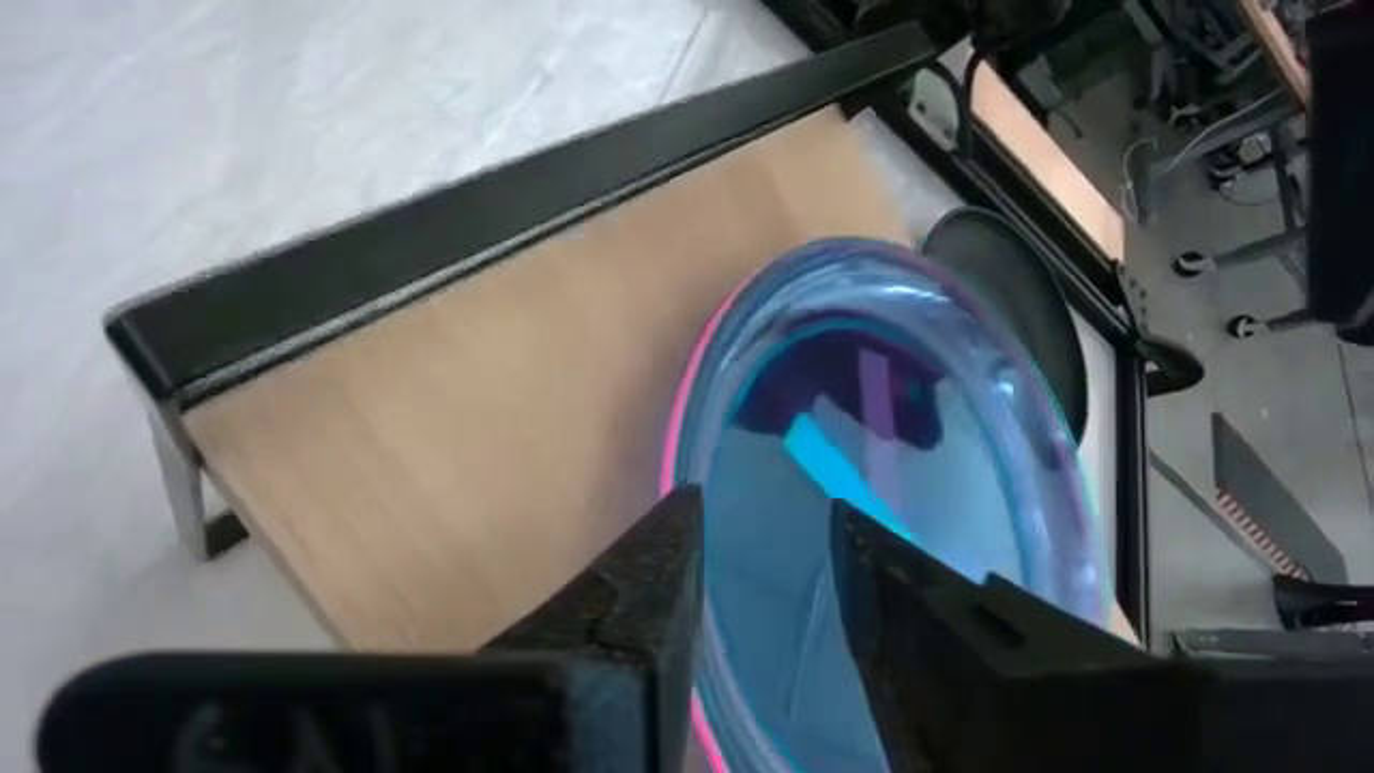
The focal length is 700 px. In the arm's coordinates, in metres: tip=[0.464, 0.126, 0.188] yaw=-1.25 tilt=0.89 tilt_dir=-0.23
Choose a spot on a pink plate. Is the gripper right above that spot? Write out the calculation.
Pink plate: at (683, 460)
Spot straight below the gripper: (451, 586)
Offset right in the image: about 0.002 m
Offset up in the image: about 0.013 m
Image right, in the arm's axes = (cos(yaw), sin(yaw)) = (cos(-1.25), sin(-1.25)) = (0.315, -0.949)
Image up, in the arm's axes = (-sin(yaw), cos(yaw)) = (0.949, 0.315)
Move = offset right * image right + offset up * image up = 0.002 * (0.315, -0.949) + 0.013 * (0.949, 0.315) = (0.013, 0.002) m
Target = tip + move = (0.464, 0.126) + (0.013, 0.002) = (0.477, 0.128) m
Distance to move = sqrt(0.013^2 + 0.002^2) = 0.013 m
Lined up (within 0.02 m)? 0.013 < 0.02, so yes
